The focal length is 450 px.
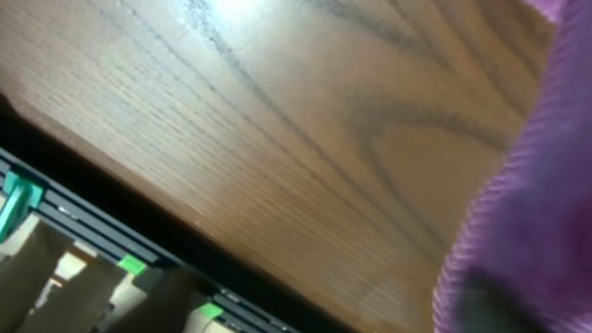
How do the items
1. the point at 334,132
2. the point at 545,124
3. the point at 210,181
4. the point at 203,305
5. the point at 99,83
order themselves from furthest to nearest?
the point at 203,305 > the point at 210,181 > the point at 99,83 > the point at 334,132 > the point at 545,124

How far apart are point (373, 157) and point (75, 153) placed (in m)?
0.182

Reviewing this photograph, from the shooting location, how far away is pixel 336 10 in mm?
157

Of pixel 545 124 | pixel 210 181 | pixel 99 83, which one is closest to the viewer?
pixel 545 124

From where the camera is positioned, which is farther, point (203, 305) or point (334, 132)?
point (203, 305)

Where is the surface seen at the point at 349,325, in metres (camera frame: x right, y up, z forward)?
(0.039, -0.115, 0.334)

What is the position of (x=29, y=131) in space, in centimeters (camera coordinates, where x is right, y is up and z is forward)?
(-15.7, 2.1, 27.2)

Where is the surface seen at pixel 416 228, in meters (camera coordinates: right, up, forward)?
(0.062, -0.031, 0.231)

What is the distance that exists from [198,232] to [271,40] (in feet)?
0.541

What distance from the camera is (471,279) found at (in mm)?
83

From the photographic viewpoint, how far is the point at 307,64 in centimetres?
17.8

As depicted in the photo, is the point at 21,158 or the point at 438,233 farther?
the point at 21,158

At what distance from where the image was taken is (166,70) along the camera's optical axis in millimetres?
204

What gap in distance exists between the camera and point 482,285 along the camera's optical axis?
0.080 m

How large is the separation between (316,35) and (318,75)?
0.72 inches

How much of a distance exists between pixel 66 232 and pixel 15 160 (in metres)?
0.071

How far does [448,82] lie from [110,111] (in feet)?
0.558

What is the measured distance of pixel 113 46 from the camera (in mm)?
203

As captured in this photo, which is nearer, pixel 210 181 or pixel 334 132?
pixel 334 132

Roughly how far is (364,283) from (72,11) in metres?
0.218

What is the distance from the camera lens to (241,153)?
230 millimetres

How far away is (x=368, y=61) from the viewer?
169 millimetres

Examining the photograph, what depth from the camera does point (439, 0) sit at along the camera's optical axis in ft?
0.470
